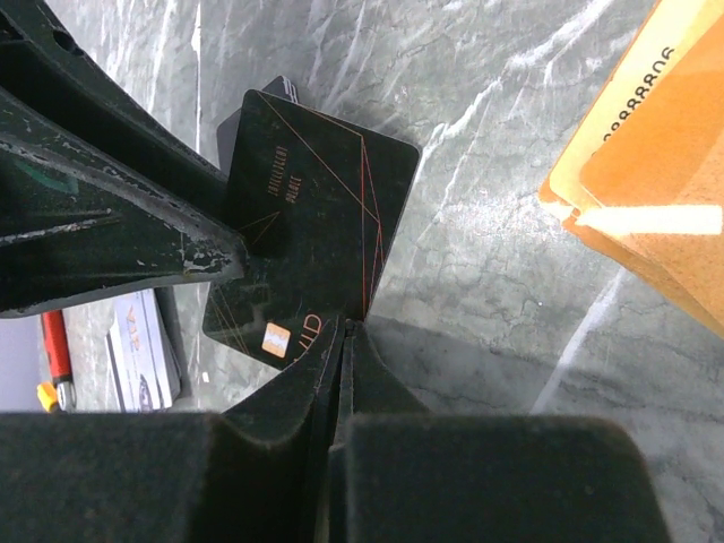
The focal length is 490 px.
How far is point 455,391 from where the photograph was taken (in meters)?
0.128

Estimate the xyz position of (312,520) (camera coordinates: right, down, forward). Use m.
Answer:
(-0.006, 0.031, 0.060)

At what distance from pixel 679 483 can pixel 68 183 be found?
6.17 inches

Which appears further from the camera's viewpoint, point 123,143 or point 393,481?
point 123,143

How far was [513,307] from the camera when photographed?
11.3 cm

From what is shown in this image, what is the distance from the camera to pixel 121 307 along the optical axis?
0.306m

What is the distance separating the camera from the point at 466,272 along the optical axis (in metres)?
0.122

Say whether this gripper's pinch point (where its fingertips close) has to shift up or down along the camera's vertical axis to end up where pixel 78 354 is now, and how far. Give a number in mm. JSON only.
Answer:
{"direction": "down", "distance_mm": 60}

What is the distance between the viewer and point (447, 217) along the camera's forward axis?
0.412ft

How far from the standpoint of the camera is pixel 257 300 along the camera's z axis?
0.526 feet

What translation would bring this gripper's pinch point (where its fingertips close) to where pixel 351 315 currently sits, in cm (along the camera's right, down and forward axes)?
(0.1, -0.5, 0.1)

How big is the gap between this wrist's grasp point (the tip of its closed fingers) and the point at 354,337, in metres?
0.023

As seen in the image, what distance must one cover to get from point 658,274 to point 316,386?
64 mm

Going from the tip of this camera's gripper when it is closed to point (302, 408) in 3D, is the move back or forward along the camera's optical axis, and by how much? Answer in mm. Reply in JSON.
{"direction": "back", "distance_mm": 69}

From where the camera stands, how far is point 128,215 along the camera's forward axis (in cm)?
13.6

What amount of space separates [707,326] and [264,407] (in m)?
0.077

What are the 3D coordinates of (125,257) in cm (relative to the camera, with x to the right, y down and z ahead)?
(-6.9, -0.4, 14.4)

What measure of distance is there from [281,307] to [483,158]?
0.259ft

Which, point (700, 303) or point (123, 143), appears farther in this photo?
point (123, 143)

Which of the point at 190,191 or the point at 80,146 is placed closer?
the point at 80,146

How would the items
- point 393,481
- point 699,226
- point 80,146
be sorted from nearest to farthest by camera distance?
point 393,481 → point 699,226 → point 80,146

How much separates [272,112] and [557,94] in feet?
0.253

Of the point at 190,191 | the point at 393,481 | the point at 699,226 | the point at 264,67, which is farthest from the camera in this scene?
the point at 264,67

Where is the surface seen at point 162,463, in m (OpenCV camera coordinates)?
(-0.013, 0.012, 0.031)

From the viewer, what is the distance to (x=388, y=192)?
13.6 centimetres

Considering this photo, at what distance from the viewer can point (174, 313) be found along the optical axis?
0.271 meters

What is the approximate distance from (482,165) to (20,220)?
0.413 ft
